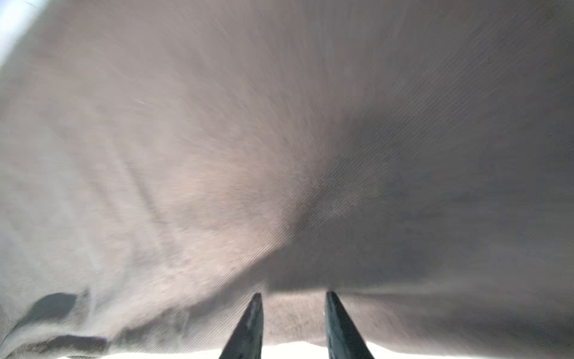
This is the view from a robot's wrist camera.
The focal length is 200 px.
Question: distance camera the spot at pixel (406, 39)
In cm, please. Reply in plain English.
Answer: It's 7.3 centimeters away.

Question: If I'm looking through this camera, how far away is the spot at pixel (273, 33)? In cm, please. Reply in plain English.
Answer: It's about 8.5 centimeters away.

Question: Find the depth of the spot at pixel (368, 80). In cm, please. Reply in plain English.
Answer: The camera is 8.1 centimeters from the spot at pixel (368, 80).

